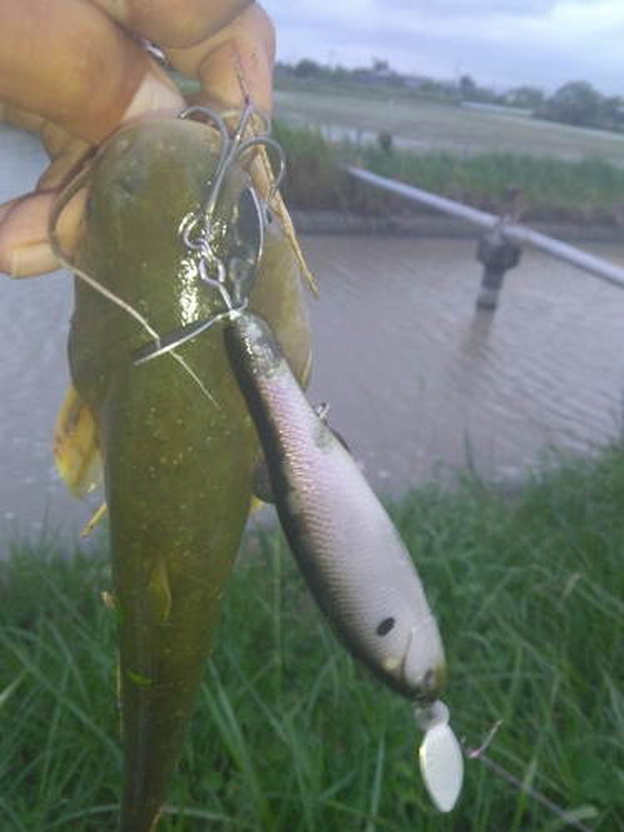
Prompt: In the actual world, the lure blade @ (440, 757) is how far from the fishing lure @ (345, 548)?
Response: approximately 5.2cm

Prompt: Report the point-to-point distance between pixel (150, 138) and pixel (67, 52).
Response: approximately 2.1cm

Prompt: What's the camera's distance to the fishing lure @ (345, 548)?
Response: approximately 23.2cm

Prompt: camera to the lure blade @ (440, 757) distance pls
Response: approximately 24.9cm

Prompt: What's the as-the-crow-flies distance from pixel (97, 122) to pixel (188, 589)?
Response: approximately 9.4cm

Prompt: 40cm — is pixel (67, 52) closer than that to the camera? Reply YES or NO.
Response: YES

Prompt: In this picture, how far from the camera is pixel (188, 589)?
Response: approximately 24.6cm

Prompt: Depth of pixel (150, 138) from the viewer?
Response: approximately 23.2cm

